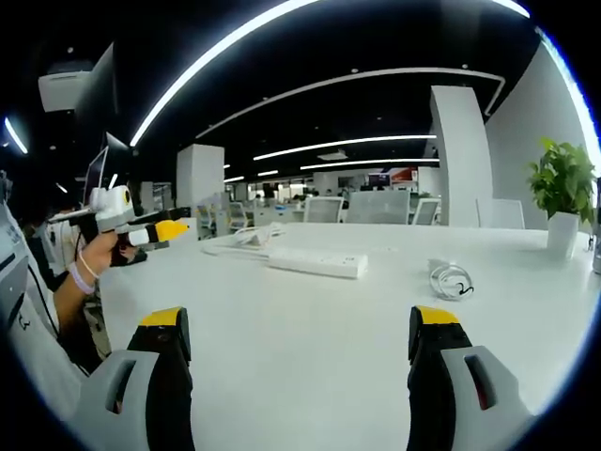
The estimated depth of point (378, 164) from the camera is 4.4 metres.
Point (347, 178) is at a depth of 4.7 metres.
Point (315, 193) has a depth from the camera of 4.7 metres.
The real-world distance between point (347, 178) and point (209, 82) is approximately 3.7 metres.
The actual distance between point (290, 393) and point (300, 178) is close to 4.7 metres.
